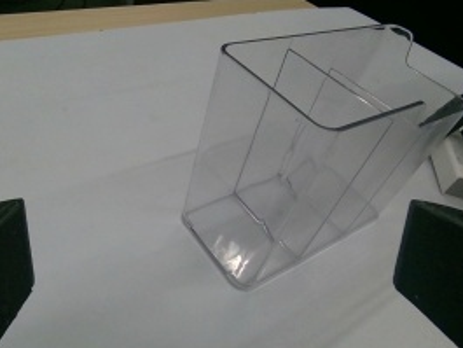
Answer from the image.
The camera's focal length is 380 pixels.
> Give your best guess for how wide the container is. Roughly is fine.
The width across the container works out to 159mm.
